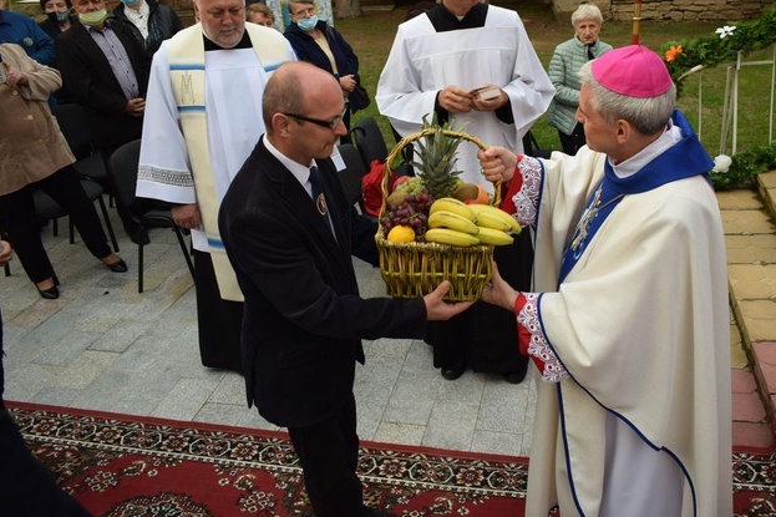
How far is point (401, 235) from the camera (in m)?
2.371
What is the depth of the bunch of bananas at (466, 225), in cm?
234.4
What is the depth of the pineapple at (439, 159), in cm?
261.9
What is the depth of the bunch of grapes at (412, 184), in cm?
264.6
